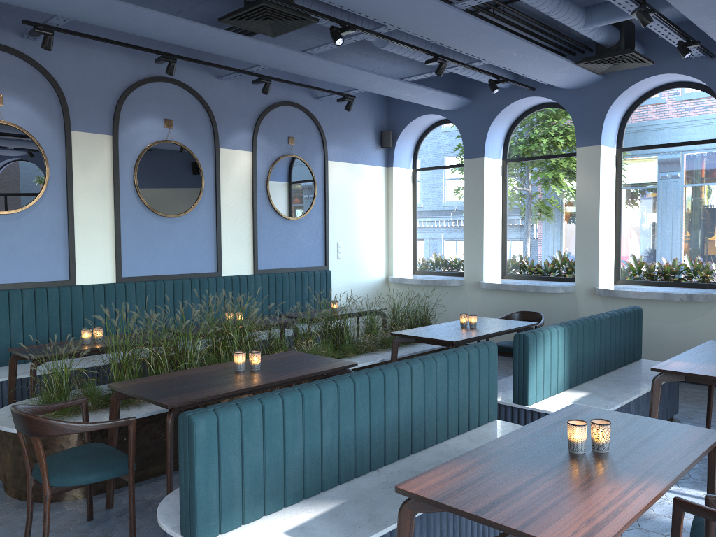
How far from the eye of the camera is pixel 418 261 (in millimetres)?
9890

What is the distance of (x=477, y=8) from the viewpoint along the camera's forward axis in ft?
19.4

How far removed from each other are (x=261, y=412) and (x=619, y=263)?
633 centimetres

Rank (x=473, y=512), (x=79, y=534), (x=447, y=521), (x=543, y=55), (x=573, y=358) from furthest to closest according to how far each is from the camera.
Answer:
1. (x=543, y=55)
2. (x=573, y=358)
3. (x=79, y=534)
4. (x=447, y=521)
5. (x=473, y=512)

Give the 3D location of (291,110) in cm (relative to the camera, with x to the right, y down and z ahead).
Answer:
(-87, -208, 816)

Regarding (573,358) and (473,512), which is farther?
(573,358)

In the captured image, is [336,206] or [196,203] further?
[336,206]

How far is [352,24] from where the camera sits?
544cm

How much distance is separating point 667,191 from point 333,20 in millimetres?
4527

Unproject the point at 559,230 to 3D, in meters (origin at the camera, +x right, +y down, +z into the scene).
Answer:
(2.67, -0.51, 8.25)

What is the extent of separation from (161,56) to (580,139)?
485cm

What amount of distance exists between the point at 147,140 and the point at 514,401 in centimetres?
472

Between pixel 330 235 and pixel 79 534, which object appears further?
pixel 330 235

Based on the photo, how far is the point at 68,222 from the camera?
20.0 feet

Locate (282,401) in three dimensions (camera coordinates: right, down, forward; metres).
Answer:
(-0.32, 0.57, 2.65)

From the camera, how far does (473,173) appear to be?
28.0 ft

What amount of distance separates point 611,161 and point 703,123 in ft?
3.43

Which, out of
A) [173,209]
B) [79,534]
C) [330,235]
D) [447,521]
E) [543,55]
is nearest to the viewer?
[447,521]

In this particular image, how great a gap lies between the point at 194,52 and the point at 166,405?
16.6 feet

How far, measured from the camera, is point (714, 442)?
2593 mm

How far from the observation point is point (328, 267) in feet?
28.6

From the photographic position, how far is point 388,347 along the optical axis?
6.22 m

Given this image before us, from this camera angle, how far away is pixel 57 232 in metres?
6.06
